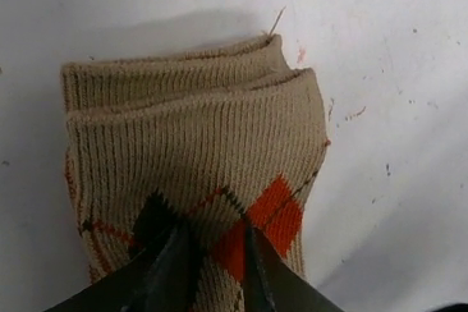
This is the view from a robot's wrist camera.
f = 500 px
Prompt: The argyle sock at pixel <207, 140> — how far ahead of the fingertips along the approach axis?
Response: 1.1 cm along the approach axis.

Prompt: What's the lateral misalignment of the argyle sock at pixel <207, 140> relative to the jaws?
Response: Just about 0.1 cm to the left.

